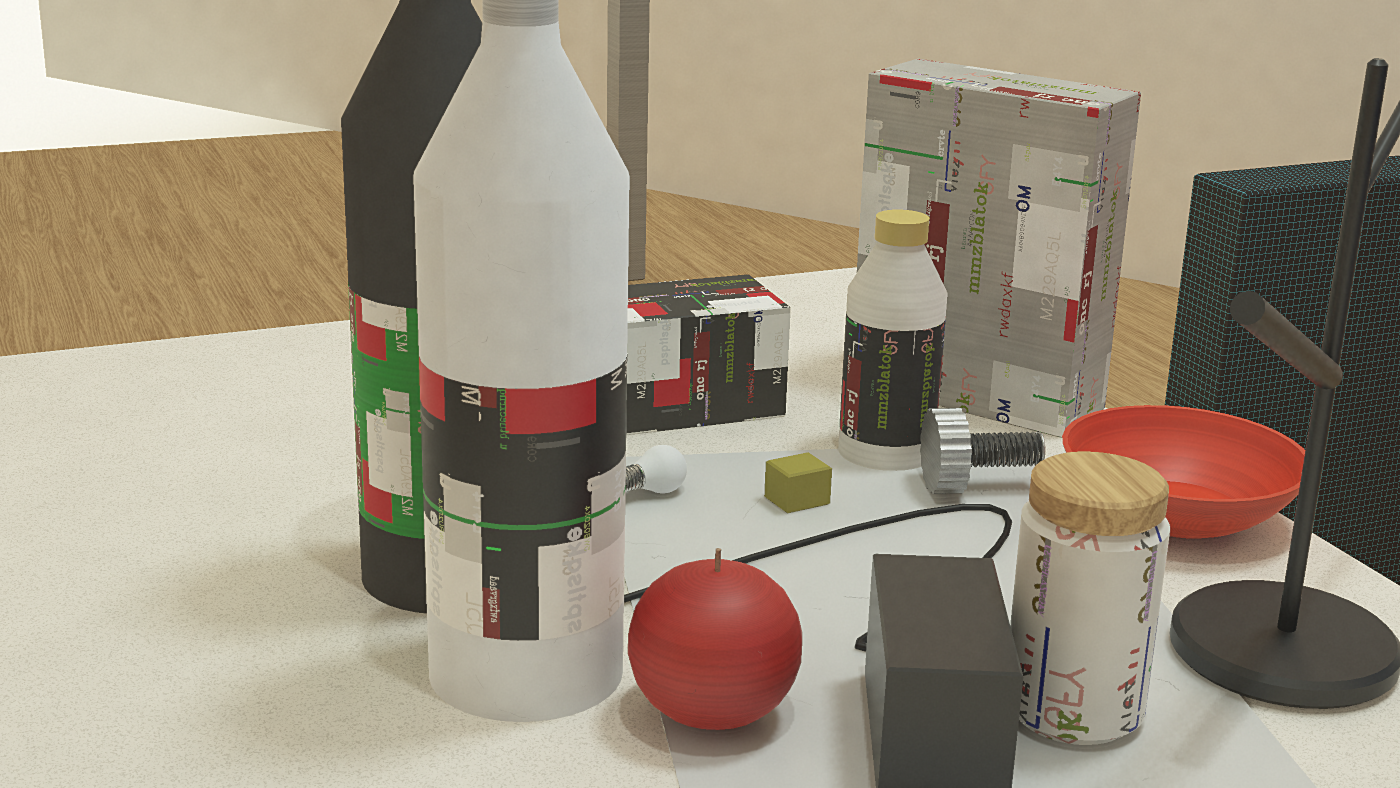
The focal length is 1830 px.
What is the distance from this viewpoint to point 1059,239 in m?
1.073

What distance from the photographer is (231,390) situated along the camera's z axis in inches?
45.18

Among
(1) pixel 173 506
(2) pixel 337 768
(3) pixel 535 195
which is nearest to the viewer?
(3) pixel 535 195

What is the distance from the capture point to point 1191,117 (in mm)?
4014

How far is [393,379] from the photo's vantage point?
2.761 ft

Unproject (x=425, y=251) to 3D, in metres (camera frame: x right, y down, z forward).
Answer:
(-0.111, -0.057, 0.737)

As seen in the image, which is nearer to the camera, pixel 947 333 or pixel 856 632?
pixel 856 632

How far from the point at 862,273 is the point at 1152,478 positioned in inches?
11.97

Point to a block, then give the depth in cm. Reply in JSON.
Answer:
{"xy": [941, 674], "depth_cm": 71.8}

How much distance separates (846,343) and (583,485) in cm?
32.4

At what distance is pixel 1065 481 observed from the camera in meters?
0.761

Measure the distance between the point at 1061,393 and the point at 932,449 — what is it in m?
0.127

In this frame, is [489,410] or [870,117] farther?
[870,117]

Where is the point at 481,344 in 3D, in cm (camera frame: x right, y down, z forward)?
(-8.7, -2.0, 73.2)

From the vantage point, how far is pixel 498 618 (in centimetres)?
77.5

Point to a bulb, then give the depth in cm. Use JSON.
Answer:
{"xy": [657, 470], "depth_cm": 100.1}

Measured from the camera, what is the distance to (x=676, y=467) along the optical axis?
100.4cm

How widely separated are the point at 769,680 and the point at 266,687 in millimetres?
228

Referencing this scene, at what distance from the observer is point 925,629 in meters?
0.748
